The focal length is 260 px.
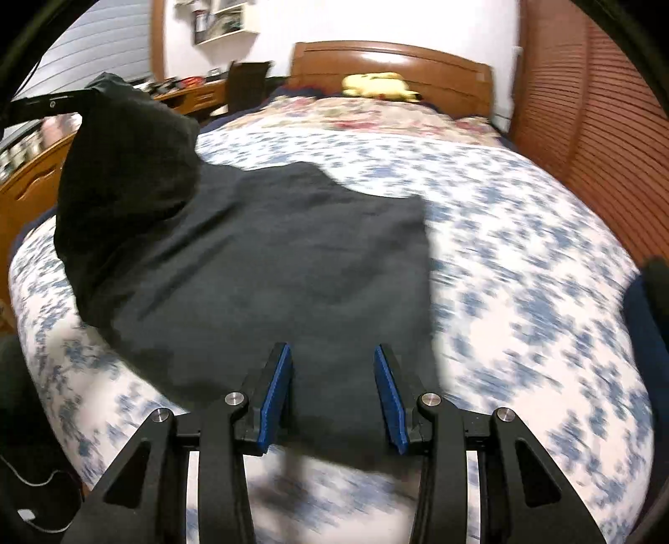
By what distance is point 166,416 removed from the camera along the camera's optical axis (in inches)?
2.40

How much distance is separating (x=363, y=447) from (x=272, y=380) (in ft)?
0.202

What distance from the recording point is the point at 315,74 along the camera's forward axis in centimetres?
137.5

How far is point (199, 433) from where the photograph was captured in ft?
0.201

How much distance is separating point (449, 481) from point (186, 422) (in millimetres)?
78

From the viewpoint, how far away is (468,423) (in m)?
0.067

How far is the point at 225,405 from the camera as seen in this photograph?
71 mm

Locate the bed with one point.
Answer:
[523, 251]

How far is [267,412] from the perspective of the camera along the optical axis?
0.071 metres

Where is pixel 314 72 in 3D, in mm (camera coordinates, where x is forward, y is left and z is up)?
(1368, 138, 1512)

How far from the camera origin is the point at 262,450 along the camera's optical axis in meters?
0.062

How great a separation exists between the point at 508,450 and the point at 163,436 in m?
0.097

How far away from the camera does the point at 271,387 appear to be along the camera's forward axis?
0.268 feet

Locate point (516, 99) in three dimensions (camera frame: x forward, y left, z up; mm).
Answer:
(733, -849, 868)

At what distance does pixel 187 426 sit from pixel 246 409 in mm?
21
